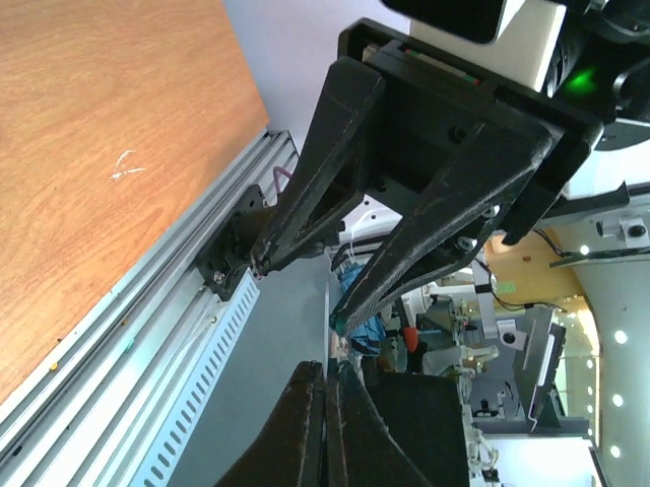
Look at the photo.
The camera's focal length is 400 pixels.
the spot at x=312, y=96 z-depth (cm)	72.6
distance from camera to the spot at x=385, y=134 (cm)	16.4
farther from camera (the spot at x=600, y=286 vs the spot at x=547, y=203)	spot at x=600, y=286
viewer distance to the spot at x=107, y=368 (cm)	32.5
